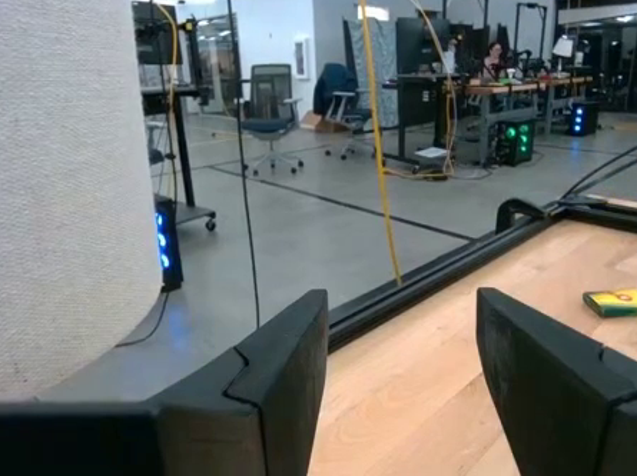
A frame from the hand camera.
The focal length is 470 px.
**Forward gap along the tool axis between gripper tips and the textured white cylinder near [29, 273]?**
2.2 cm

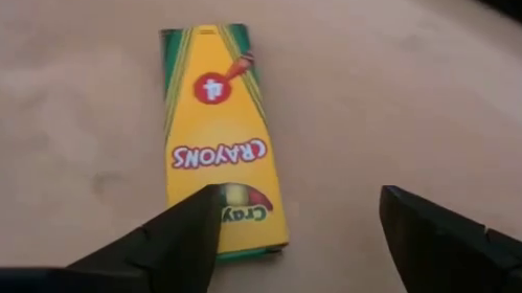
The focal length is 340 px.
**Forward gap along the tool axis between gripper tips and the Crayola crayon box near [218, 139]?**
0.9 cm

